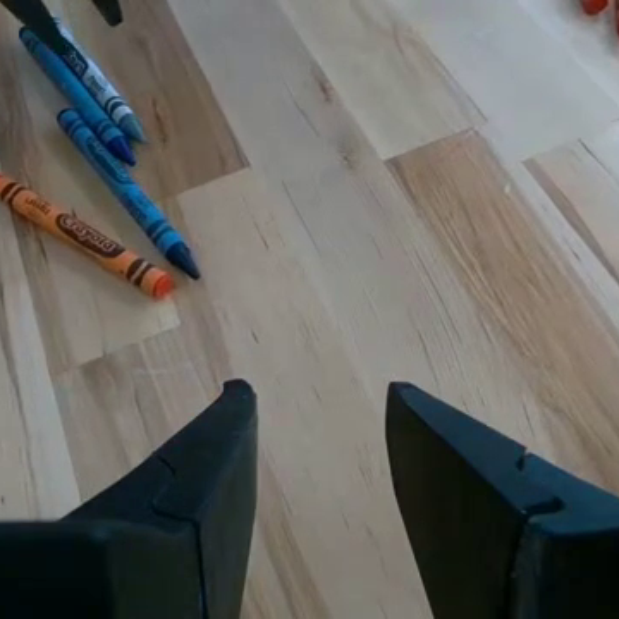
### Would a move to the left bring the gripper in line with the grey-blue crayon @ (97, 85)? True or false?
True

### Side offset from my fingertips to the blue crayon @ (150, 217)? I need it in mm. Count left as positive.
+54

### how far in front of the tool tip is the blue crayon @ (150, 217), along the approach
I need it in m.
0.093

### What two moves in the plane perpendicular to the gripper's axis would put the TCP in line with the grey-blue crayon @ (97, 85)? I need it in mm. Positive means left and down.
(+82, -62)

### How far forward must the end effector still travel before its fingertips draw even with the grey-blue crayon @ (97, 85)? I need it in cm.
14.0

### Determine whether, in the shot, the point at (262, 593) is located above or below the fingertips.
Below

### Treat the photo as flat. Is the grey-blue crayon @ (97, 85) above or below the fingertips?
Above

